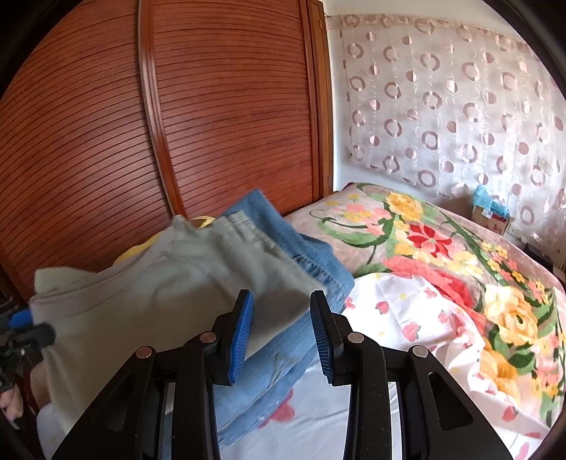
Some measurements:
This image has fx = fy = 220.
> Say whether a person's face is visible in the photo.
No, no face is visible.
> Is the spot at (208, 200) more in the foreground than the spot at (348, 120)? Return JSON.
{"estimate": true}
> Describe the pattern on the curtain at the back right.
It has rows of rings on a pale background.
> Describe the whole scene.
A two-fingered black gripper is over a bed, with grey and blue cloth bunched up beside it and a second dark gripper partly visible at the left edge. The bed has floral bedding, and a reddish-brown slatted wooden wardrobe or door stands behind it. A pale curtain with a ring pattern hangs at the back right.
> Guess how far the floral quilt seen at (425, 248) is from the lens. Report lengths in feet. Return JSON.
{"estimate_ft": 2}
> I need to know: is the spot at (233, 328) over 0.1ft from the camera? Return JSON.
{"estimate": true}
